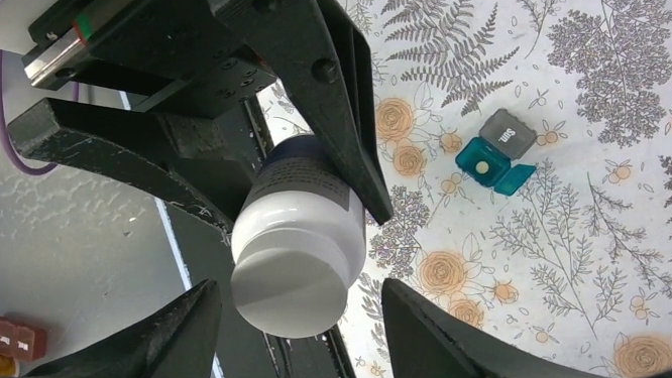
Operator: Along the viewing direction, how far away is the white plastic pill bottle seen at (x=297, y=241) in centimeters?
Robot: Approximately 13.6 centimetres
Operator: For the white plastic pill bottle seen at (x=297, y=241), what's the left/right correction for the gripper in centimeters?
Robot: Left by 0.1 centimetres
